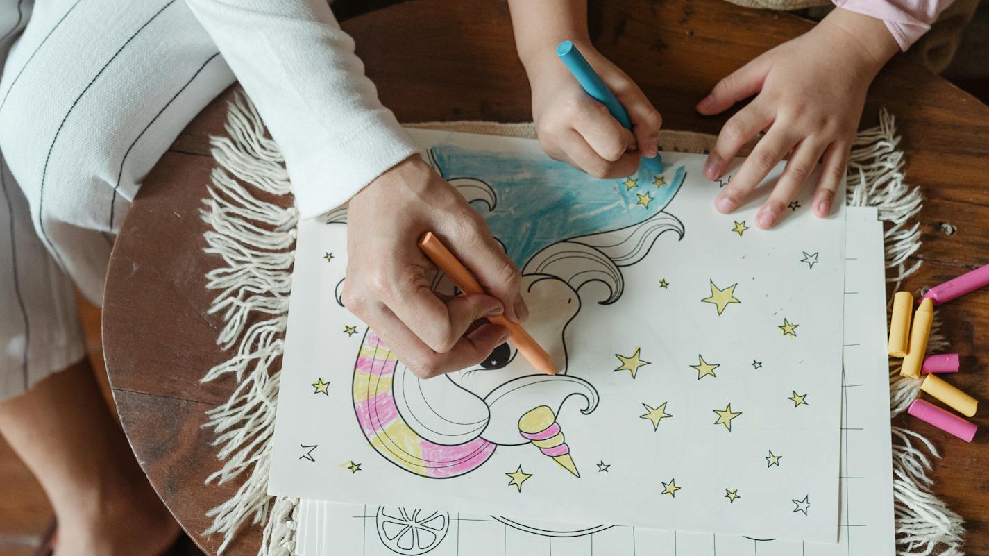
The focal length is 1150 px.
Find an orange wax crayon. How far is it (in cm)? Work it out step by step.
Pixel: (476, 287)
Opposite edges: (423, 237), (553, 373)
Size in the image = √((553 − 423)² + (373 − 237)²) = 188 px
Actual size ≈ 9.5 cm
Distance from the camera = focal length × actual size ÷ size in the image = 1150 × 9.5 ÷ 188 = 58.1 cm
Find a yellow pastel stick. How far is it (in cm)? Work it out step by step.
Pixel: (917, 341)
Opposite edges: (909, 376), (928, 298)
Size in the image = √((928 − 909)² + (376 − 298)²) = 80 px
Actual size ≈ 4.2 cm
Distance from the camera = focal length × actual size ÷ size in the image = 1150 × 4.2 ÷ 80 = 60.4 cm
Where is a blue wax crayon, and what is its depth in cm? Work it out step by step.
Pixel: (602, 95)
Opposite edges: (561, 42), (661, 173)
Size in the image = √((661 − 561)² + (173 − 42)²) = 165 px
Actual size ≈ 8.4 cm
Distance from the camera = focal length × actual size ÷ size in the image = 1150 × 8.4 ÷ 165 = 58.5 cm
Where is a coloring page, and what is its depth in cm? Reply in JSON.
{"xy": [644, 554], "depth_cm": 57.3}
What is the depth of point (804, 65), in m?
0.640
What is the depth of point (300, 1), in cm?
62.1
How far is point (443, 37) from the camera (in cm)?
67.6
